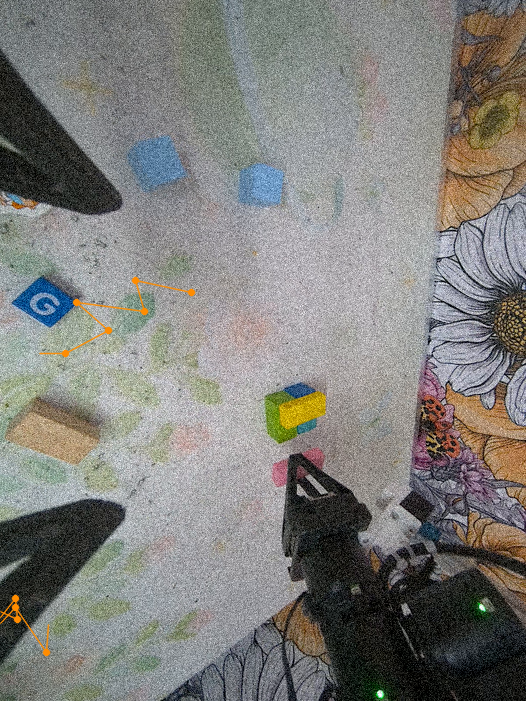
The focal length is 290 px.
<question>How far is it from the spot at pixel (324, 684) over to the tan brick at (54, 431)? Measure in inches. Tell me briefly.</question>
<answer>roughly 25.5 inches</answer>
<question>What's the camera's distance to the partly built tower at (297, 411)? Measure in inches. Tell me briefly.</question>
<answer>Estimated at 14.6 inches.</answer>
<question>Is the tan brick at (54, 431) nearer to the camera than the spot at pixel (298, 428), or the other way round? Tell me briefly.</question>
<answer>Should be the tan brick at (54, 431).</answer>
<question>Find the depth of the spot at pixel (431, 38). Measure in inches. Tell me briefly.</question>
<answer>Close to 14.6 inches.</answer>
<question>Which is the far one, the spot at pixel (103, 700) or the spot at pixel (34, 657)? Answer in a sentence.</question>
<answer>That's the spot at pixel (103, 700).</answer>
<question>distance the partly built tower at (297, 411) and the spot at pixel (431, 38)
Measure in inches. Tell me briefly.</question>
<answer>~19.3 inches</answer>
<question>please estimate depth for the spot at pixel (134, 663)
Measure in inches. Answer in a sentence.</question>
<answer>The depth is 16.3 inches.</answer>
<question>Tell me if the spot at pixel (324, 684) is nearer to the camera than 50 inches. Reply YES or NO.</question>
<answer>YES.</answer>
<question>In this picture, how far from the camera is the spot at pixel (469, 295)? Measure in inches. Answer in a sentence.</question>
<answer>That's 19.4 inches.</answer>
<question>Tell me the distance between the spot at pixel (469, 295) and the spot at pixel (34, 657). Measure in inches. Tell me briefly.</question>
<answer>29.2 inches or so.</answer>
